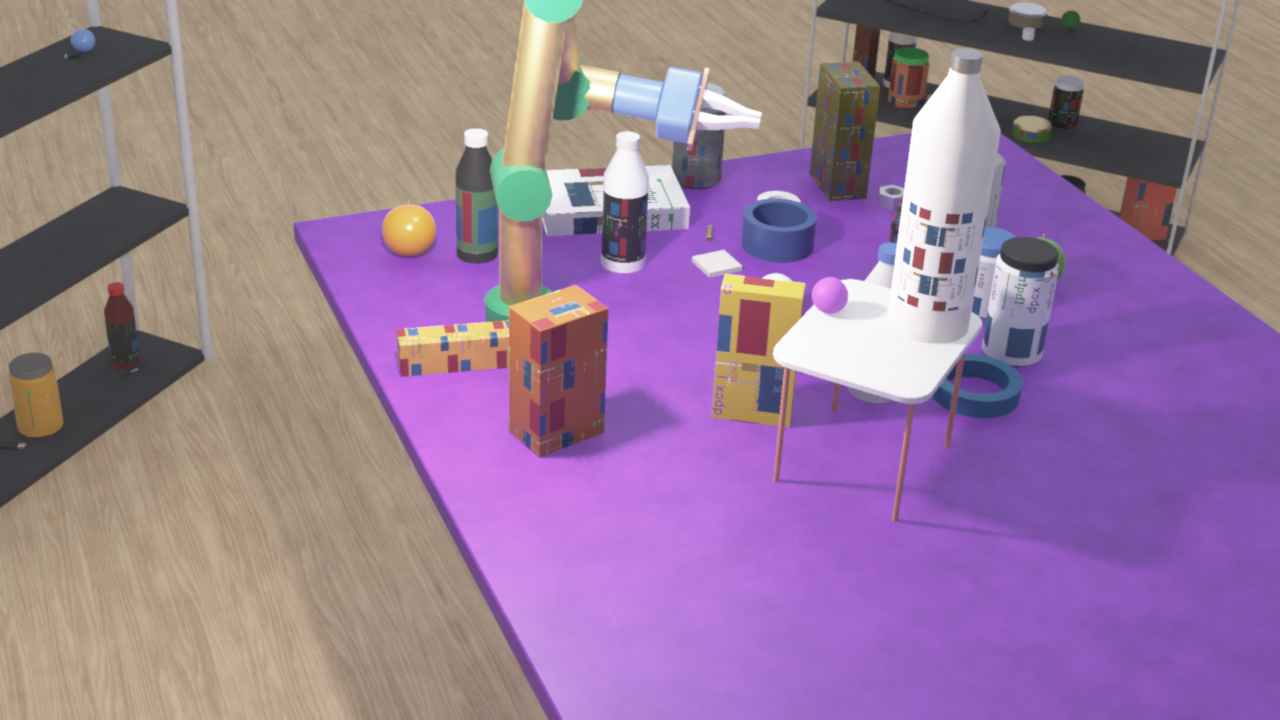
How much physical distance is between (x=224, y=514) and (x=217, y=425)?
0.281 meters

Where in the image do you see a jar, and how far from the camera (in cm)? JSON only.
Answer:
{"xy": [1021, 301], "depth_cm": 209.4}

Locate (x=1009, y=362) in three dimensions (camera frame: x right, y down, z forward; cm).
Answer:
(45.5, 0.3, 213.9)

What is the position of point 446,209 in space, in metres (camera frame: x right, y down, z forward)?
(-0.273, -0.212, 2.453)

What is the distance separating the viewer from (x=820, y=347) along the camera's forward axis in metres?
1.843

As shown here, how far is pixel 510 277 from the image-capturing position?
213.7 centimetres

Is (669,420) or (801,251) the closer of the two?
(669,420)

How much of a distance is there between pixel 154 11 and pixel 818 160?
10.051 feet

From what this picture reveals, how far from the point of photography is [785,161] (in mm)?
2635

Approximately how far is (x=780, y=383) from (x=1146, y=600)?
0.469 m

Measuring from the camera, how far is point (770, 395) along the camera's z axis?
1.994 m

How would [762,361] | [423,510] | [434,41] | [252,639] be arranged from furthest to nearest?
[434,41]
[423,510]
[252,639]
[762,361]

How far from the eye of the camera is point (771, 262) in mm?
2357

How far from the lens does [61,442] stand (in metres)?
3.137

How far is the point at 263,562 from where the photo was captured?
2.891 meters

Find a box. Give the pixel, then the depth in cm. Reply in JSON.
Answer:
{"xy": [751, 348], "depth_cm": 196.6}

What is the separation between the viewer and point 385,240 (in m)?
2.309

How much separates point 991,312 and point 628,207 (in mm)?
486

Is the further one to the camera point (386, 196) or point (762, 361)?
point (386, 196)
